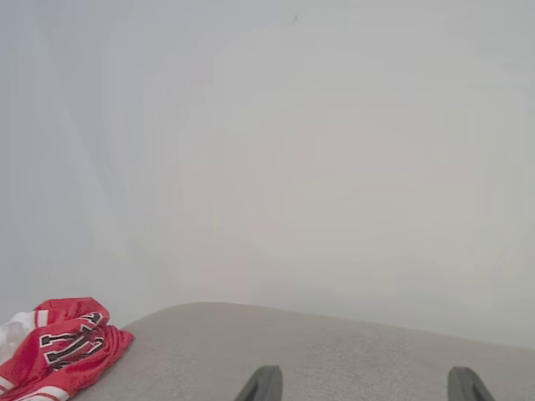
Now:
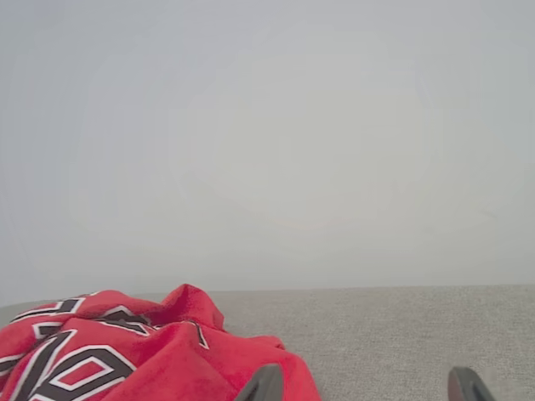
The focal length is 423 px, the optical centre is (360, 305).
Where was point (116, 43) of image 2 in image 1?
[343, 70]
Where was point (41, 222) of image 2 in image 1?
[235, 227]
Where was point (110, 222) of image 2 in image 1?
[297, 237]
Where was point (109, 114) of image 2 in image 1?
[320, 137]
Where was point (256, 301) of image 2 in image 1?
[452, 353]
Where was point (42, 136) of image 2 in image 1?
[254, 151]
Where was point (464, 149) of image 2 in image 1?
out of view
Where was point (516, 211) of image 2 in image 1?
out of view
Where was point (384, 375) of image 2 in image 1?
out of view
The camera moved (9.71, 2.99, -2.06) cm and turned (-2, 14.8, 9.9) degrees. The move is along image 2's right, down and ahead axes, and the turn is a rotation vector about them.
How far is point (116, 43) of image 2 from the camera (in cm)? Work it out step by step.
Match in image 1: (343, 70)
Lens distortion: too large to triangulate
Depth ≈ 50.9 cm
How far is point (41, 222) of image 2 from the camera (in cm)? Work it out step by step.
Match in image 1: (235, 227)
Lens distortion: too large to triangulate
Depth ≈ 67.7 cm
